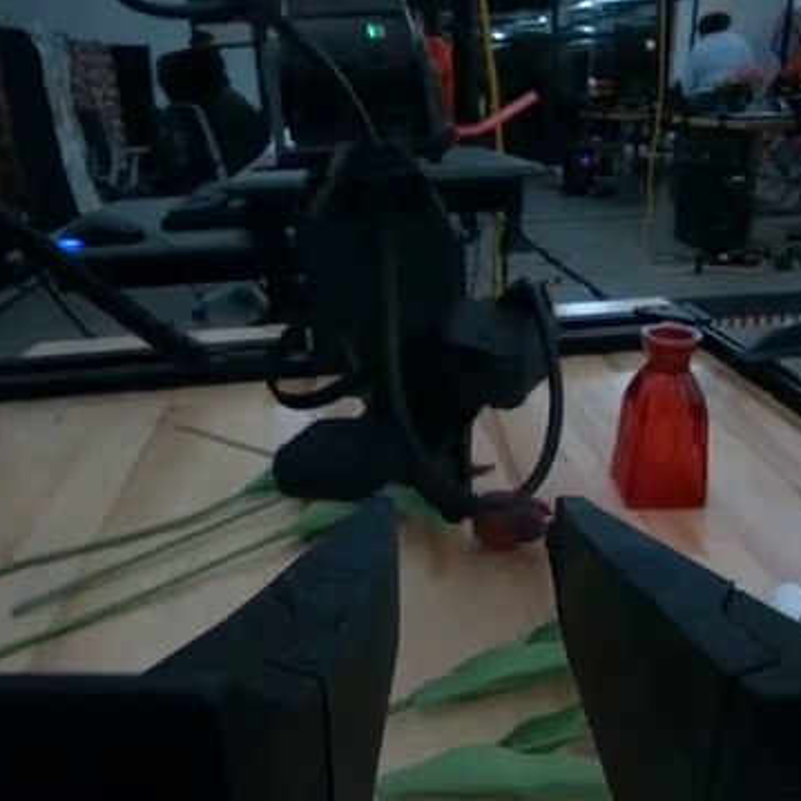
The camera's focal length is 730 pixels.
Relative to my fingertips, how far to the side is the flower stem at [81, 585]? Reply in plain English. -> The arm's lateral step to align the jaws with the flower stem at [81, 585] is 20.0 centimetres left.
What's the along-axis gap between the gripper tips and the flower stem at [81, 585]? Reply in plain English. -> Looking down the gripper's axis, the fingertips are behind the flower stem at [81, 585] by 25.4 centimetres.
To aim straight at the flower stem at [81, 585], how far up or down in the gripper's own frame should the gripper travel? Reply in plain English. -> In the end effector frame, the vertical misalignment between the approach axis and the flower stem at [81, 585] is 18.8 centimetres down.
